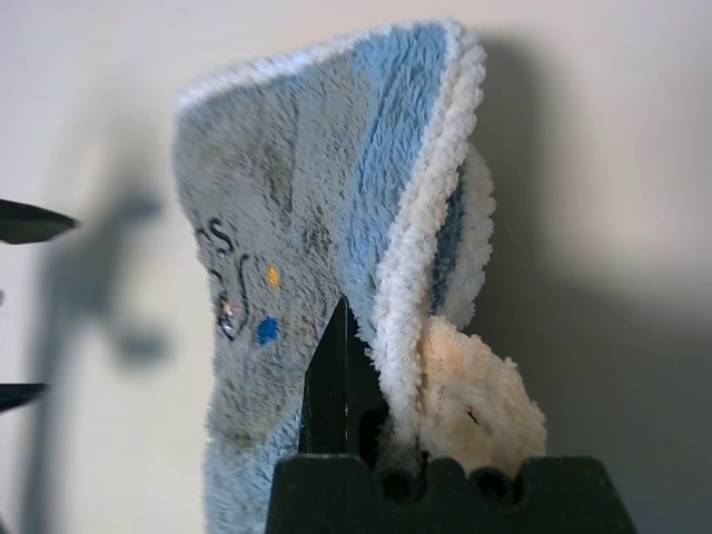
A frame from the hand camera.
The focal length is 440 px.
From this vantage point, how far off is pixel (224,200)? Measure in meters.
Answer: 0.154 m
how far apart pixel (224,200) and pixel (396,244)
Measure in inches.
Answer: 3.2 in
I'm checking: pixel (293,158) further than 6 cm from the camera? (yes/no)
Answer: yes
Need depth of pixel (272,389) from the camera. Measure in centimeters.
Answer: 13.2 cm
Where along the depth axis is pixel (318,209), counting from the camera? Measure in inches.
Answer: 5.2 in
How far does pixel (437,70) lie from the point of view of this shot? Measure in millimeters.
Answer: 108 mm
